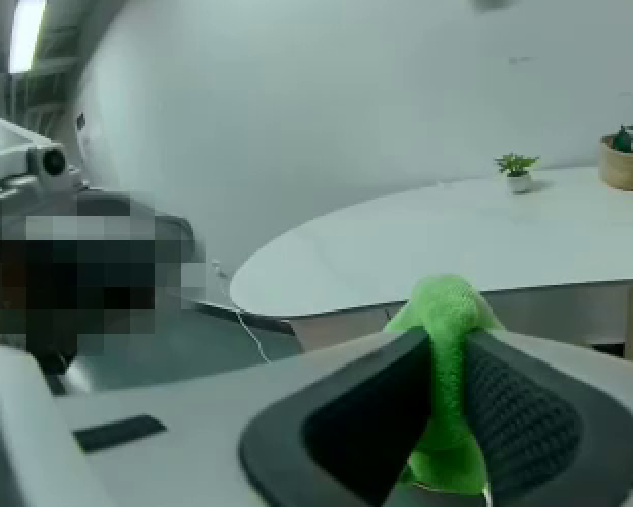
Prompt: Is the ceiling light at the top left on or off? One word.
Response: On

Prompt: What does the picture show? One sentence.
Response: A gripper holds a green cloth in front of a white table with potted plants on it, in a room with a plain pale wall.

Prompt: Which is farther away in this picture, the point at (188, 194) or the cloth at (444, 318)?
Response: The point at (188, 194).

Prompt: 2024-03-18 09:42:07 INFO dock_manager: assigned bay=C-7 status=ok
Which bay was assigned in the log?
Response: The assigned bay was C-7.

